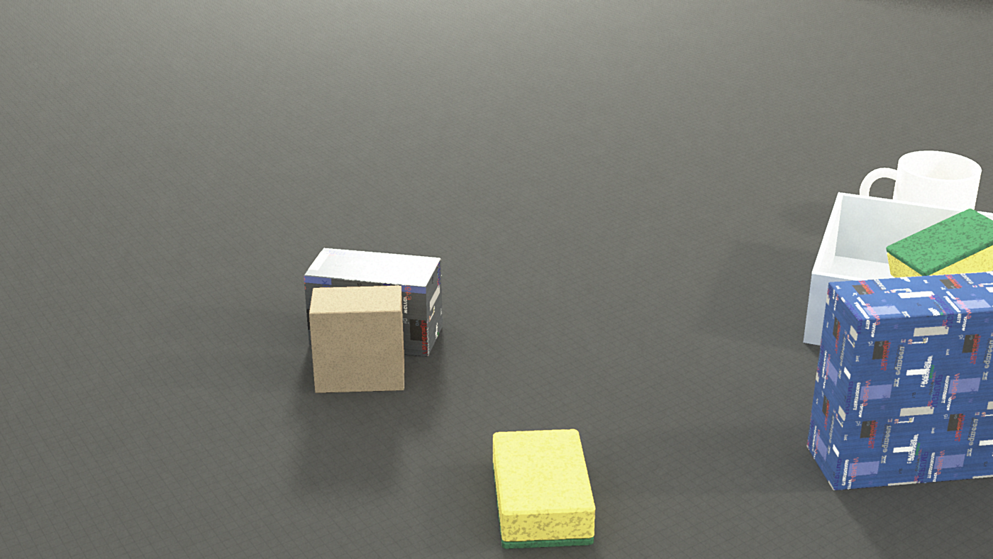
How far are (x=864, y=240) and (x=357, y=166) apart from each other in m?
0.633

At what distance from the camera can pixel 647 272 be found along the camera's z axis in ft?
4.504

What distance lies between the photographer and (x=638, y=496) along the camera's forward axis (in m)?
1.027

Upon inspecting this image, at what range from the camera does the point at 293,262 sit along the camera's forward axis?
1396 millimetres

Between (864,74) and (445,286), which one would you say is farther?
(864,74)

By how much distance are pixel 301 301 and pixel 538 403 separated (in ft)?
0.996

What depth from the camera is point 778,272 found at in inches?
54.04

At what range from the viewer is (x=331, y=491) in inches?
40.70

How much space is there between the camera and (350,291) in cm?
116.0

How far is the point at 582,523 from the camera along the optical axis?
3.160ft

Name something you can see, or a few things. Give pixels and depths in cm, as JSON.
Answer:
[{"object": "box", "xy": [357, 339], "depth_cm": 113.9}]

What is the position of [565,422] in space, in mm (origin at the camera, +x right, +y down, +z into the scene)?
(60, 124, 1121)

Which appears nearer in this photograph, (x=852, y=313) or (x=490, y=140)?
(x=852, y=313)

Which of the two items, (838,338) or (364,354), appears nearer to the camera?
(838,338)

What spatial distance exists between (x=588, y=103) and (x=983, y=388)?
93.6 cm

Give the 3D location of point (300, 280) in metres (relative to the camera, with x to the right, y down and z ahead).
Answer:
(-0.206, 0.001, 1.358)

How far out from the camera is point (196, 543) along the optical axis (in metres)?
0.976

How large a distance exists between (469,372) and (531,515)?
0.260m
